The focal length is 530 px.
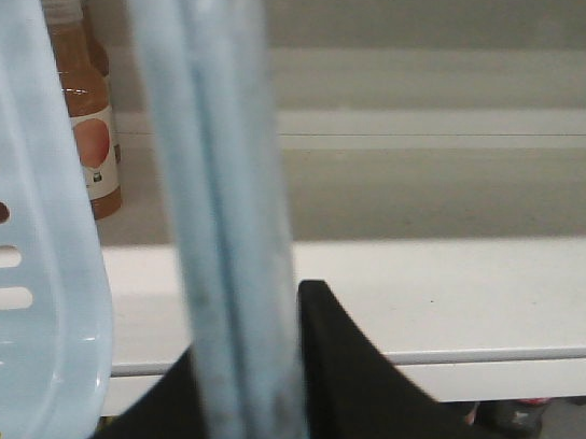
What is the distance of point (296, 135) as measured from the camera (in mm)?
643

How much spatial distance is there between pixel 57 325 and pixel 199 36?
16.2 centimetres

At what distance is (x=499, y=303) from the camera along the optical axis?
42.2 cm

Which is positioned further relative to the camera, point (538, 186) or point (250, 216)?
point (538, 186)

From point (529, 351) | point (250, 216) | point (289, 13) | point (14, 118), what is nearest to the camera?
point (250, 216)

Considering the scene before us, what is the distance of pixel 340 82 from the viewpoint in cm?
61.7

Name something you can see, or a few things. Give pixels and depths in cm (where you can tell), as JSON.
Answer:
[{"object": "handle", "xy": [224, 218], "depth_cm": 6.4}, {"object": "basket", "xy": [26, 306]}]

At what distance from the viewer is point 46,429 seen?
179 millimetres

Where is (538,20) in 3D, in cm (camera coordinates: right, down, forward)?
(27.6, -22.4, 60.2)

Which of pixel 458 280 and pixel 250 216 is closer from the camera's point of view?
pixel 250 216

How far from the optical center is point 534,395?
382 millimetres

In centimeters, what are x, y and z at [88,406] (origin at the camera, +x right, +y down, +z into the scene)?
(-7.0, 6.3, 18.5)

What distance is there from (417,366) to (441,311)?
0.060 m

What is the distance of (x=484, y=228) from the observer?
20.25 inches

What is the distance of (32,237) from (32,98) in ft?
0.158

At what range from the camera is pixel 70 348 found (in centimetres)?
19.0

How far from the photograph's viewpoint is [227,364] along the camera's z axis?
7.1 cm

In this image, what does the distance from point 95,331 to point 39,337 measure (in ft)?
0.071
